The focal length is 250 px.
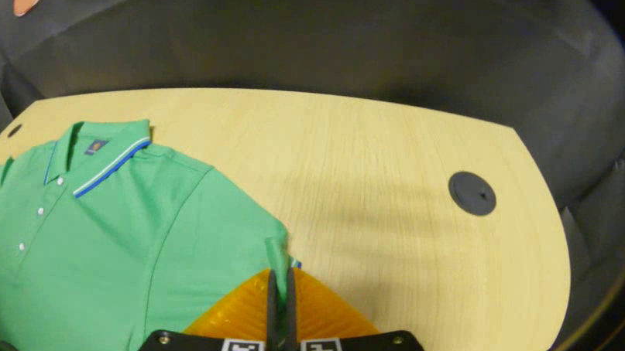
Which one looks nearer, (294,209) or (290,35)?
(294,209)

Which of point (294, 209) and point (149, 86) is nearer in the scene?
point (294, 209)

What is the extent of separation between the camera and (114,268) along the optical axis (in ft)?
0.444

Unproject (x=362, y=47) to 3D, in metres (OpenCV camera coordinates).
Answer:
(0.063, -0.169, 0.253)

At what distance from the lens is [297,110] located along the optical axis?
0.889 ft

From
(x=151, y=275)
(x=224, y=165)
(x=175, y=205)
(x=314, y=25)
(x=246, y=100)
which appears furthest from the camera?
(x=246, y=100)

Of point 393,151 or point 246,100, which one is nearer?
point 393,151

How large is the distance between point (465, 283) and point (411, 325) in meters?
0.052

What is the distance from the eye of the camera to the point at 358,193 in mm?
189

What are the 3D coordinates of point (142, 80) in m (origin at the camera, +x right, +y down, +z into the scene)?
(-0.283, -0.185, 0.318)

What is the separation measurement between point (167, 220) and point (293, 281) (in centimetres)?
12.0

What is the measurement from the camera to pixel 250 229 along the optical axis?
6.85 inches

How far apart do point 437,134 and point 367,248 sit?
17.6cm

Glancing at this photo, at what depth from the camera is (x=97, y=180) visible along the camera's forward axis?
0.182m

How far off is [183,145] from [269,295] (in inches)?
7.41

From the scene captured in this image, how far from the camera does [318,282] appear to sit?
4.91 inches

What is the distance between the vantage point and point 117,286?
12.6 cm

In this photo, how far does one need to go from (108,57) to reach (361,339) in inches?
20.37

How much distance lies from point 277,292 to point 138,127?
0.842 ft

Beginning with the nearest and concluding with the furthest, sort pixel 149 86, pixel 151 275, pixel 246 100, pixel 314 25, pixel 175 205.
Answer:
pixel 151 275 → pixel 175 205 → pixel 314 25 → pixel 246 100 → pixel 149 86

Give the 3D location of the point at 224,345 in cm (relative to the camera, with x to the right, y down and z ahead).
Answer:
(-2.7, 6.5, 6.1)

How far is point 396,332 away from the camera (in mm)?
70

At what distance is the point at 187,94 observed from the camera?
300 mm
